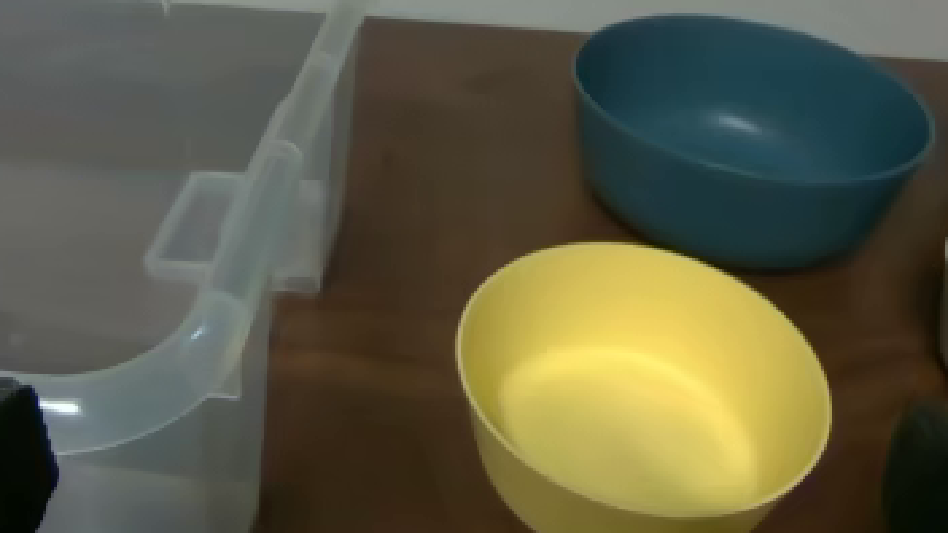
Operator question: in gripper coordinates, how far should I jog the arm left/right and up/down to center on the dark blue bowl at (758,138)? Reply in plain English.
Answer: The alignment correction needed for the dark blue bowl at (758,138) in the gripper's frame is 168 mm right and 128 mm down.
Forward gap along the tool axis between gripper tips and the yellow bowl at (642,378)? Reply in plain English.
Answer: The remaining forward travel before the fingers are even with the yellow bowl at (642,378) is 193 mm.
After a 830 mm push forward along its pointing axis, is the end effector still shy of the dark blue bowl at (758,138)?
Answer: no
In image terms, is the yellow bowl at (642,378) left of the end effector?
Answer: no
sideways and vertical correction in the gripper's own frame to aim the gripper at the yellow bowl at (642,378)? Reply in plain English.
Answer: To center the yellow bowl at (642,378) on the tool axis, the gripper moves 70 mm right and 147 mm down.
